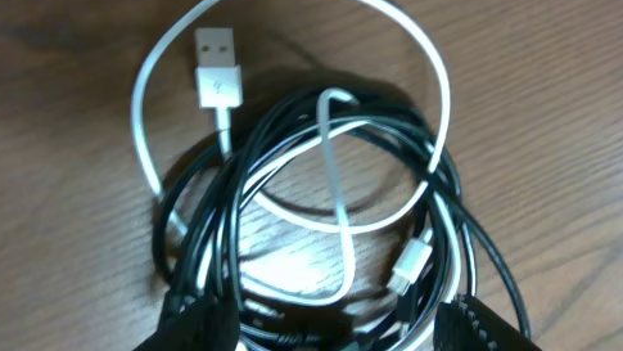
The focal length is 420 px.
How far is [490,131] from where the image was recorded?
7.43 inches

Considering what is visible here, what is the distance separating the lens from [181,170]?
0.516 ft

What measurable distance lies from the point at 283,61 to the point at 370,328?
12.6cm

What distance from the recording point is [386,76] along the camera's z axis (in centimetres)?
17.0

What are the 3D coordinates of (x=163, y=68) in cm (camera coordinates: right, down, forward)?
(-5.1, -3.7, 14.8)

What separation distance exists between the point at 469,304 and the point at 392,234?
0.333 ft

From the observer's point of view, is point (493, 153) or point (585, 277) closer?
point (493, 153)

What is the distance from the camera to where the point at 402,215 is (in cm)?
18.6

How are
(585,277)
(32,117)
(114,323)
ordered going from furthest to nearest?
(585,277) → (114,323) → (32,117)

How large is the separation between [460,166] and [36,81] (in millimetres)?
167

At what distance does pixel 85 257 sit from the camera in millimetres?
155

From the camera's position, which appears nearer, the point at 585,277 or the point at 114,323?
the point at 114,323

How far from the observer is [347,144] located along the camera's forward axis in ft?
0.564

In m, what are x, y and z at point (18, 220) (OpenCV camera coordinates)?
(-0.099, 0.015, 0.147)

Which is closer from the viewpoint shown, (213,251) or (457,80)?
(213,251)

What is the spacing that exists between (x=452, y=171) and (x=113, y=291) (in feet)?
0.467

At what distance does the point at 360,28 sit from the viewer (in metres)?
0.163

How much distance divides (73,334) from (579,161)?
0.793 feet

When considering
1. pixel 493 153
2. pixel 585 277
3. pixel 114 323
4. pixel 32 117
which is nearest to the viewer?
pixel 32 117

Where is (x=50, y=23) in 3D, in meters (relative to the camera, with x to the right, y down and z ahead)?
(-0.083, -0.048, 0.137)

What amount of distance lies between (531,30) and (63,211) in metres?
0.205

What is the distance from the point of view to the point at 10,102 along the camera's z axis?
13.9 cm

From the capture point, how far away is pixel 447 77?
0.579 ft
